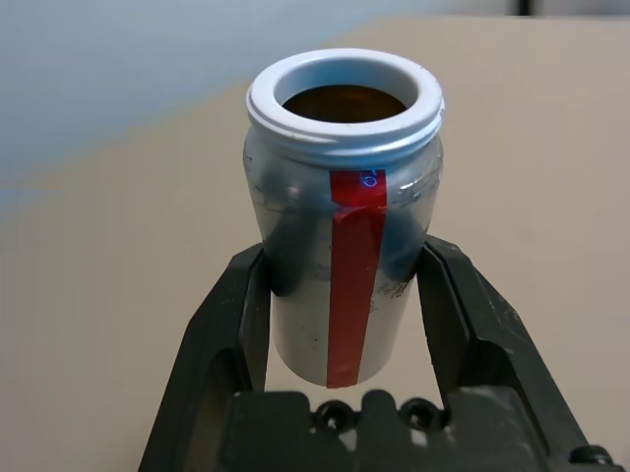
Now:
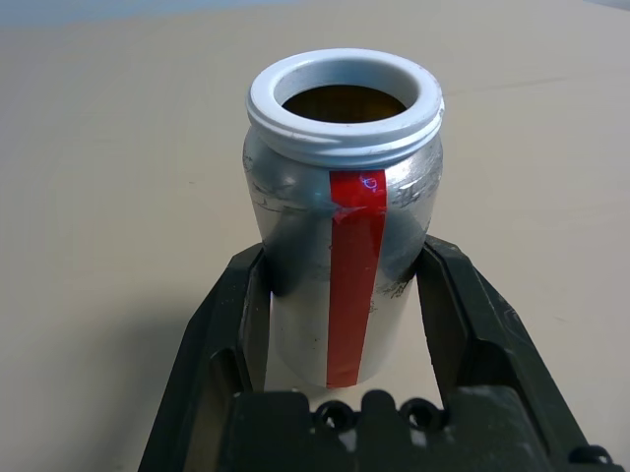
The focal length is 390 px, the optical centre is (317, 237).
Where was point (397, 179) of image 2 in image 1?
moved
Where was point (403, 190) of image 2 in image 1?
moved
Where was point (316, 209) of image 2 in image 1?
moved
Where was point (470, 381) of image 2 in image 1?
on the gripper
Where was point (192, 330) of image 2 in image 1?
on the gripper
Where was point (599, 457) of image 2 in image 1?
on the gripper
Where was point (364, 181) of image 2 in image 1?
moved
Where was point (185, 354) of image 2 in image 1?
on the gripper
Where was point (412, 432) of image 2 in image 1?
on the gripper
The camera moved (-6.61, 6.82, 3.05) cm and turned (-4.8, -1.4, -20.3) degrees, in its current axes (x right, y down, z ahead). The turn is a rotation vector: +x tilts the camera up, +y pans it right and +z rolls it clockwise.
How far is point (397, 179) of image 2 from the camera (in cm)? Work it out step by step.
In image 1: it moved, so can't triangulate
Estimated depth ~ 8.2 cm
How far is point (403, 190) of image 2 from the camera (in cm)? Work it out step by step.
In image 1: it moved, so can't triangulate
Estimated depth ~ 8.3 cm
